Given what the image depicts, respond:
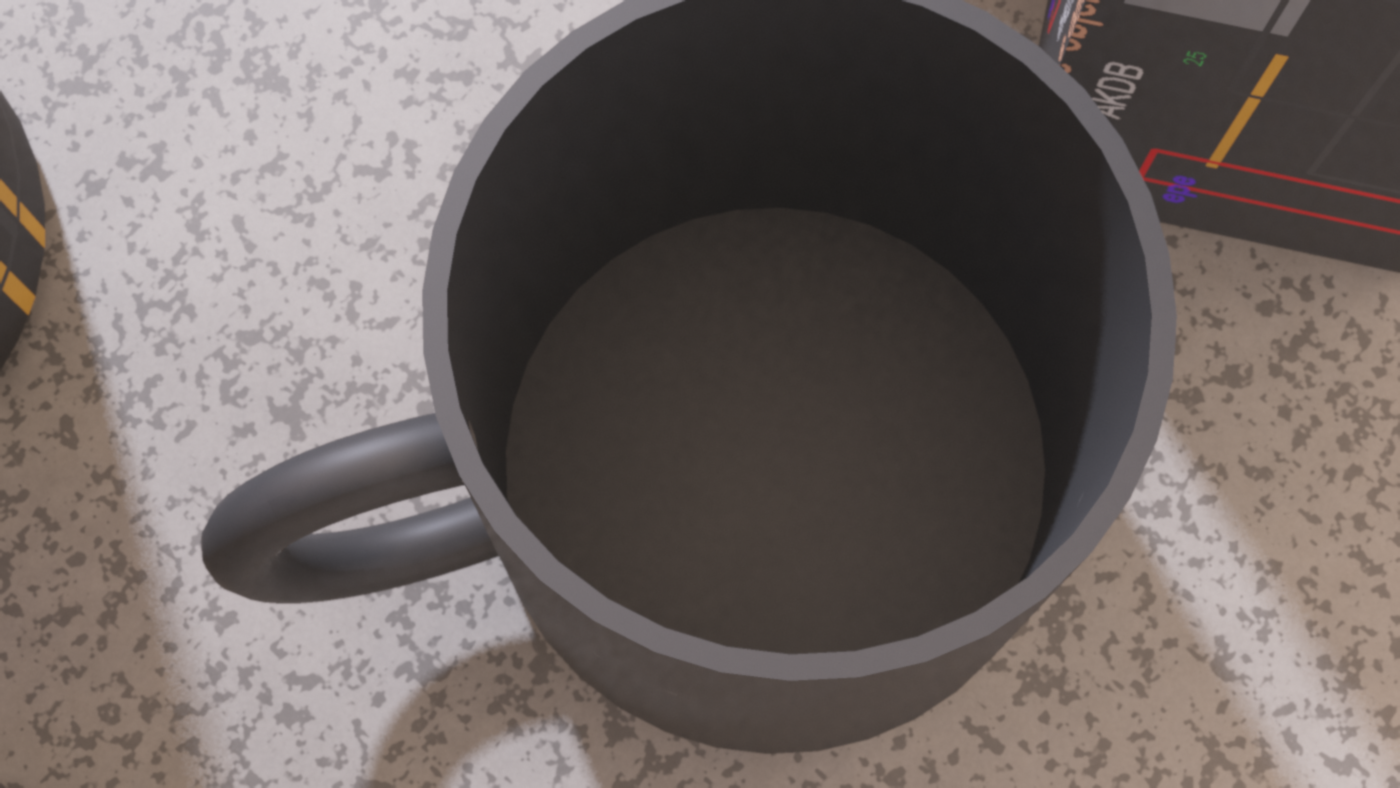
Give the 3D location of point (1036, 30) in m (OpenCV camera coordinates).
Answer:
(0.057, -0.062, 0.346)

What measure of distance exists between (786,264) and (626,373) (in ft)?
0.104

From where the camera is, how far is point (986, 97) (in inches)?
10.59

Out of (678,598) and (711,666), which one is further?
(678,598)

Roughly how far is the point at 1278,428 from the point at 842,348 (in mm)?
71

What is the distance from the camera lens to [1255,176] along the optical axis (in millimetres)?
311

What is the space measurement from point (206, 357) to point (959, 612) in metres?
0.128

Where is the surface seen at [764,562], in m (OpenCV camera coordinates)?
(0.010, 0.026, 0.317)

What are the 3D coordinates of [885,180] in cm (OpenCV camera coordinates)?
(2.9, -3.3, 31.2)

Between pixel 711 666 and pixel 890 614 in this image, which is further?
pixel 890 614

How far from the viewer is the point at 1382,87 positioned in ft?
0.904

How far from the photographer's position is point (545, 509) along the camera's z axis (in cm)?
31.9

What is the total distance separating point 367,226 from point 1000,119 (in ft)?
0.379

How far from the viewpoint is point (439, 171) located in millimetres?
339

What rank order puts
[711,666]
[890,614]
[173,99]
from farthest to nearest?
1. [173,99]
2. [890,614]
3. [711,666]

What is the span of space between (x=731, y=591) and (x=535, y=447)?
3.9cm

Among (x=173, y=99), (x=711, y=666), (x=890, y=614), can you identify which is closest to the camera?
(x=711, y=666)

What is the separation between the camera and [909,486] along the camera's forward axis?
0.320m

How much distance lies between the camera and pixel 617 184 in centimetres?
30.3

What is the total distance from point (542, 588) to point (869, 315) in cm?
10.3

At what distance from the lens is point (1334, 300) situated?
0.333 m

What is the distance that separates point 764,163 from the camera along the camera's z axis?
0.314m

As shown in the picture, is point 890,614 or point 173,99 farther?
point 173,99
